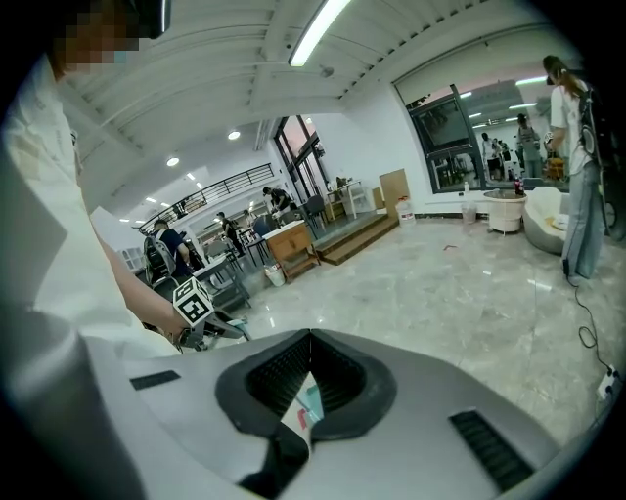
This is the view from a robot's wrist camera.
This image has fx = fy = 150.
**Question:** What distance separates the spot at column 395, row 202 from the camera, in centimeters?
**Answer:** 268.9

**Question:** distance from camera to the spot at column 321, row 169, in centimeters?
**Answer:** 420.8

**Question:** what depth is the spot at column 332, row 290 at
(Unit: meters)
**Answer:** 1.601

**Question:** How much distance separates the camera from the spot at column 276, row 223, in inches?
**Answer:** 109.9

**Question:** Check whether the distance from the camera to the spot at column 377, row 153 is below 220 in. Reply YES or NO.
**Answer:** YES

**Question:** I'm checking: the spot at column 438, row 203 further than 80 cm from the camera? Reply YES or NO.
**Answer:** YES

